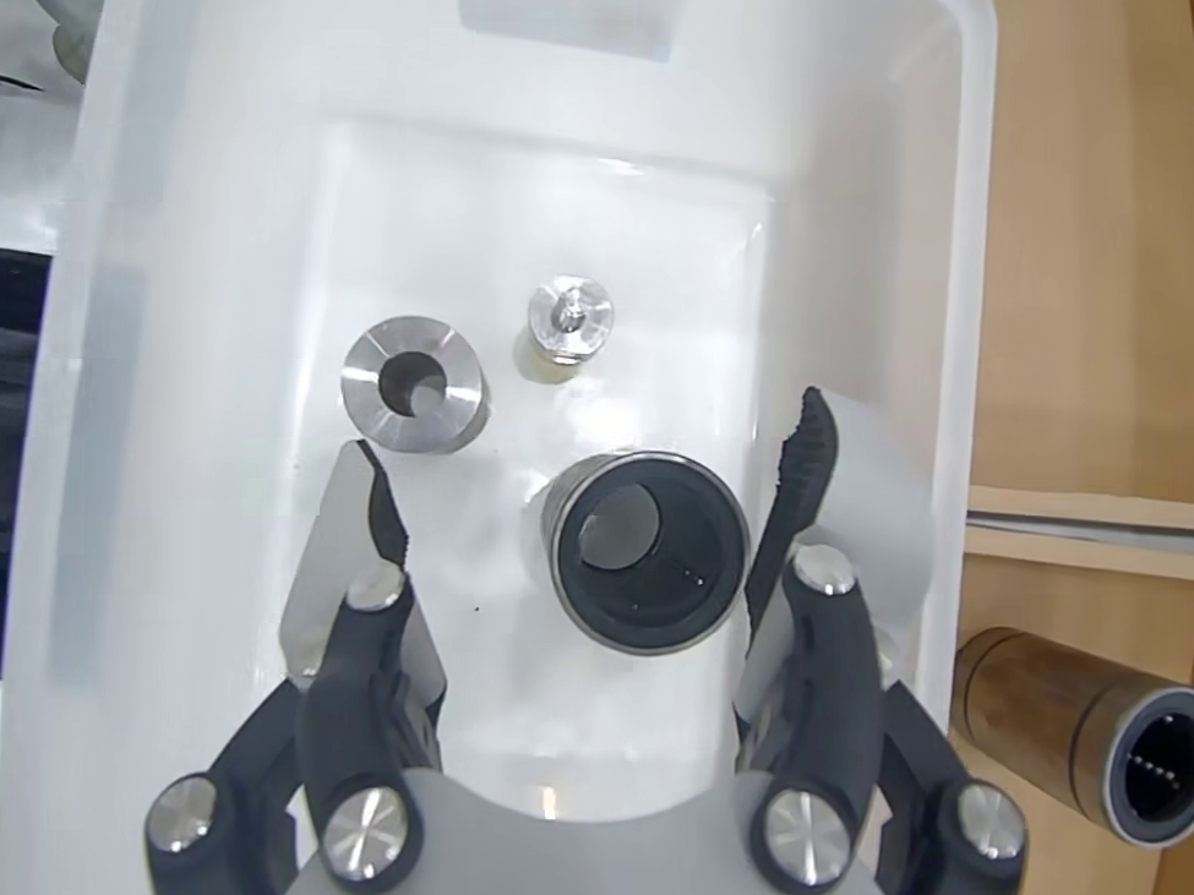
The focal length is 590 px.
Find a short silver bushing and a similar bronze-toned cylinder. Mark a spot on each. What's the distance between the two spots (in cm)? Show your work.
Short silver bushing: pixel (413, 385), depth ≈ 16.8 cm
Similar bronze-toned cylinder: pixel (1088, 737), depth ≈ 16.9 cm
Difference across the image ≈ 22.8 cm
Depth difference = 16.9 - 16.8 = 0.1 cm
Total distance = sqrt(difference across the image^2 + depth difference^2) = sqrt(22.8^2 + 0.1^2) = 22.8 cm
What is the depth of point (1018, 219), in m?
0.243
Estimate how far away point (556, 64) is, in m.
0.175
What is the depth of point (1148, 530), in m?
0.181
